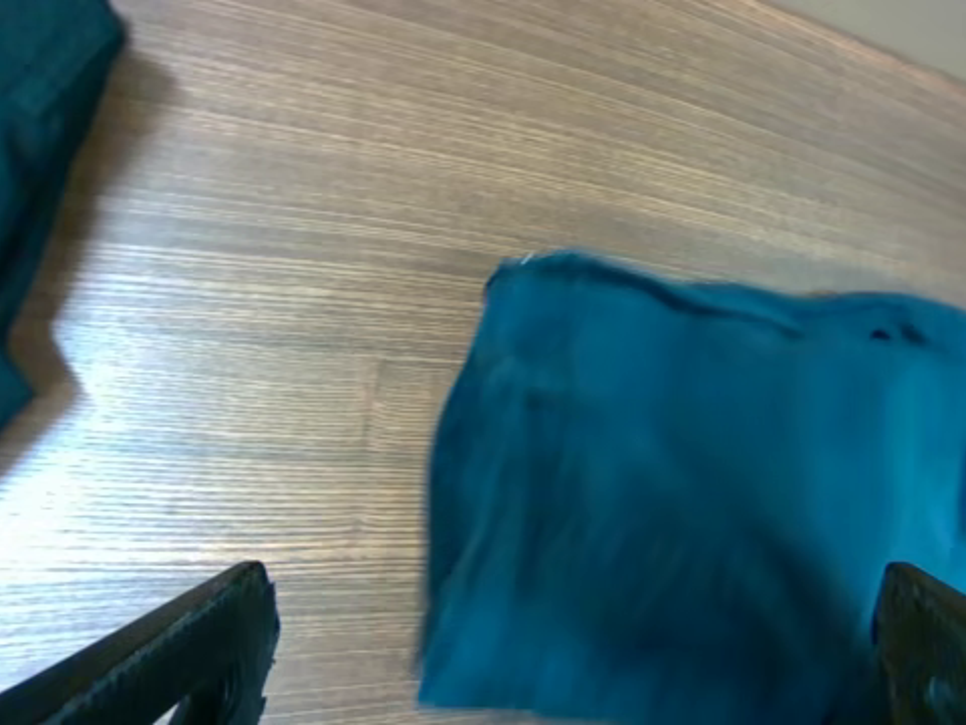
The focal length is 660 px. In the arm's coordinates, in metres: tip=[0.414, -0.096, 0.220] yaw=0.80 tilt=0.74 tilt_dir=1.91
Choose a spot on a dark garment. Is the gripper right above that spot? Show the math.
Dark garment: pixel (23, 49)
Going straight down, the gripper lands at: (389, 519)
Offset right in the picture ≈ -0.150 m
Offset up in the picture ≈ 0.173 m
Picture right, in the arm's axes = (cos(yaw), sin(yaw)) = (cos(0.80), sin(0.80)) = (0.697, 0.717)
Picture up, in the arm's axes = (-sin(yaw), cos(yaw)) = (-0.717, 0.697)
Move = offset right · picture right + offset up · picture up = -0.150 · (0.697, 0.717) + 0.173 · (-0.717, 0.697) = (-0.229, 0.013) m
Goal = tip + move = (0.414, -0.096) + (-0.229, 0.013) = (0.185, -0.083) m
Distance to move = √((-0.229)² + 0.013²) = 0.229 m
Lined up (within 0.02 m)? 0.229 ≥ 0.02, so no
